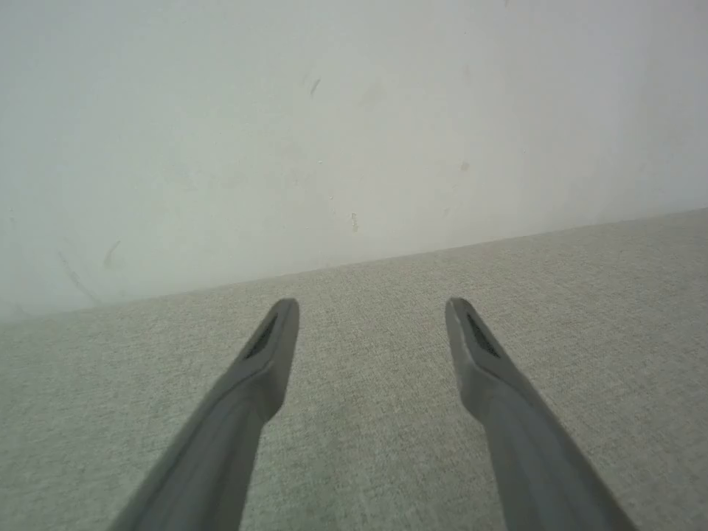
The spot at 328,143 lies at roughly 32.8 centimeters from the camera.
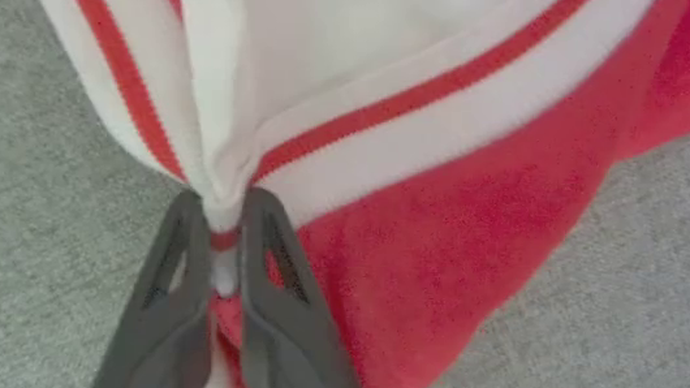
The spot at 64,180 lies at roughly 10.6 centimeters from the camera.
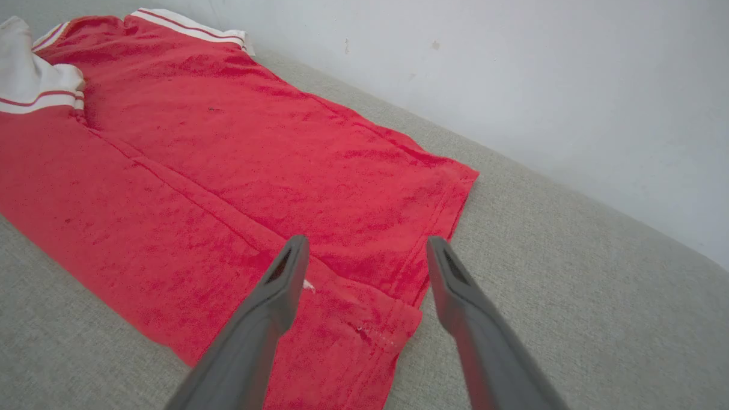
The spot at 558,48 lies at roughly 30.7 centimeters from the camera.
